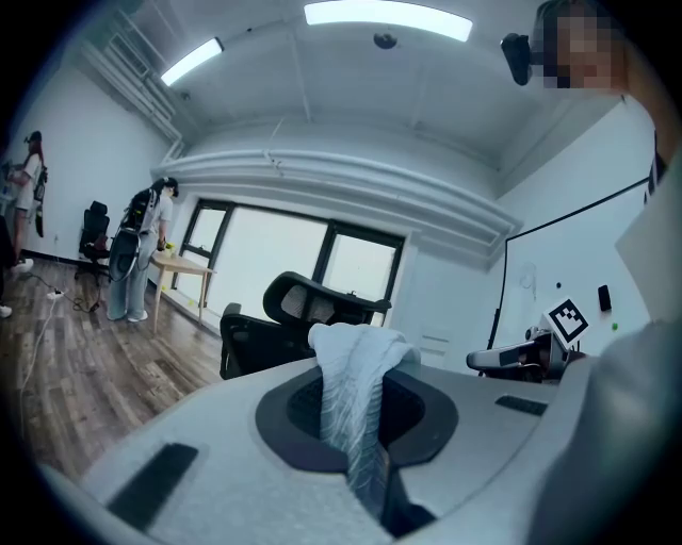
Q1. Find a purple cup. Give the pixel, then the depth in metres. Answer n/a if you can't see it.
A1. n/a

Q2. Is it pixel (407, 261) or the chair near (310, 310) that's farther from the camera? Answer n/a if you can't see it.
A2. pixel (407, 261)

